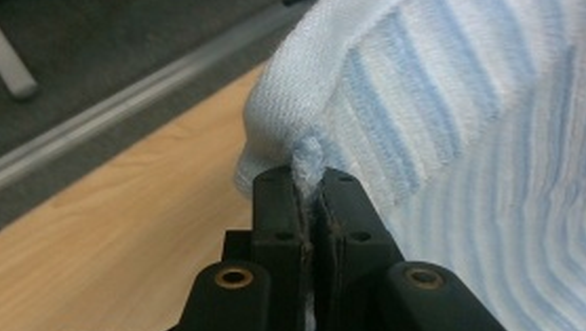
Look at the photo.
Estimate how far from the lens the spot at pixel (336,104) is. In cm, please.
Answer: 13.4 cm from the camera.
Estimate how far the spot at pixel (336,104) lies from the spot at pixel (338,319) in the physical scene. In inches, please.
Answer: That's roughly 2.8 in.
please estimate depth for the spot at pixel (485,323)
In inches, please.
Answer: 2.5 in from the camera.
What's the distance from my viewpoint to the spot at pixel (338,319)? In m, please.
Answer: Looks like 0.081 m.
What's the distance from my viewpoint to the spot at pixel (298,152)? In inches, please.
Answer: It's 4.5 in away.
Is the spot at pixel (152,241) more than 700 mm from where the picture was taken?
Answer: no
